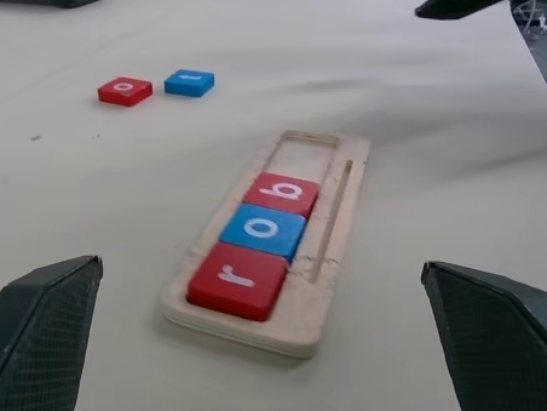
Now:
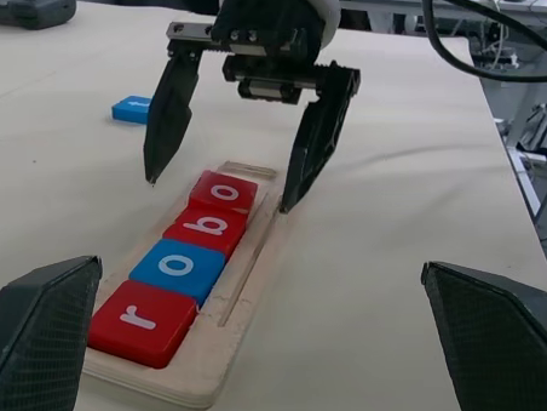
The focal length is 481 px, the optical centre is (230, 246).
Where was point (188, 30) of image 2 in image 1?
moved
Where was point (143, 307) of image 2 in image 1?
[238, 266]
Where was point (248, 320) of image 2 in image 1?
[337, 277]
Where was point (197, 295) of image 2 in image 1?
[285, 254]
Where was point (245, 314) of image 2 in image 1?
[333, 272]
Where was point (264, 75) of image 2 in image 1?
moved
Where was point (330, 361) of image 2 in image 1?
[420, 314]
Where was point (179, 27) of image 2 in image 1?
moved
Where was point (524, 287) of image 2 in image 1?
on the gripper
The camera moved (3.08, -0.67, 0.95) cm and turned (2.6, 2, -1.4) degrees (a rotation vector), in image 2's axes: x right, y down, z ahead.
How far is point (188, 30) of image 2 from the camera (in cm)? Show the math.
Match in image 1: it moved, so can't triangulate
Depth by eye ≈ 24.7 cm
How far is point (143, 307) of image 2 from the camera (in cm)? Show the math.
Match in image 1: (238, 266)
Lens distortion: small
Corrected for the turn = (238, 266) rotated by (-2.6, -2, 1.4) degrees = (220, 288)
Parallax in x = 220 - 143 = 77 px
Pixels from centre = 220 - 230 = -10 px
Depth = (focal length · move right - pixels from centre · move ahead) / parallax = (481 · 3.08 - (-10) · 0.95) / 77 = (1481.48 - (-9.5)) / 77 = 1490.98 / 77 = 19.4 cm
